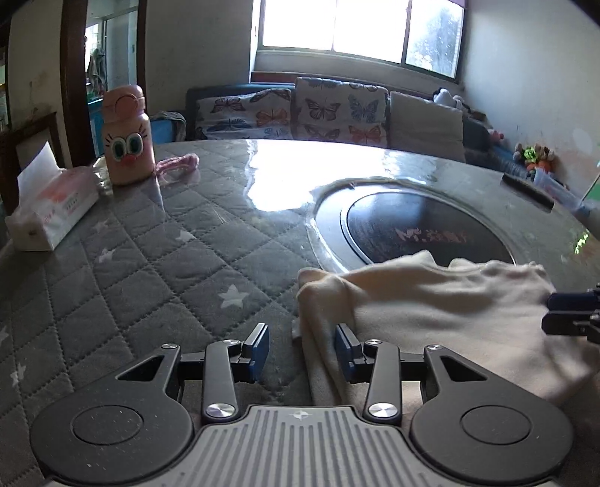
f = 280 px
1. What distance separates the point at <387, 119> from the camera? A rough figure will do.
~1.63m
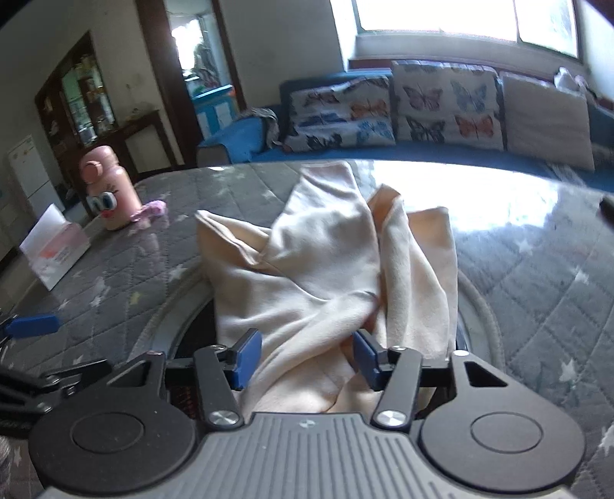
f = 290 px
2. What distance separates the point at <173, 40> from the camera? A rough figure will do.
~1.77m
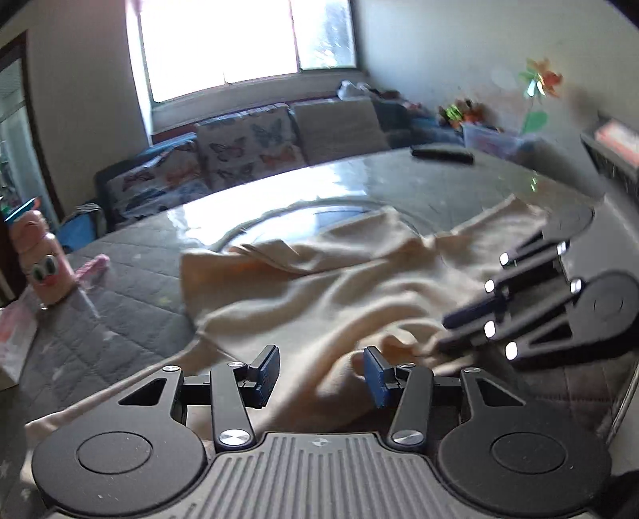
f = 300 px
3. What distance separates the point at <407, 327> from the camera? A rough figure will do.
~0.23m
